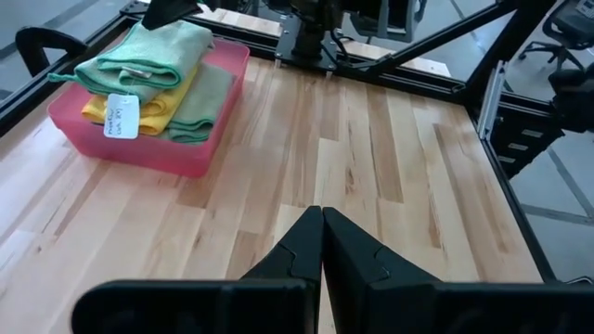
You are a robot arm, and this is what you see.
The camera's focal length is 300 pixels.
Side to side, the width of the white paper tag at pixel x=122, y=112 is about 3.7 cm.
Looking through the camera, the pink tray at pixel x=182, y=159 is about 36.1 cm away.
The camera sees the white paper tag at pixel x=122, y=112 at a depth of 32.8 cm.
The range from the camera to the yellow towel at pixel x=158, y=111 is 36.6 cm.
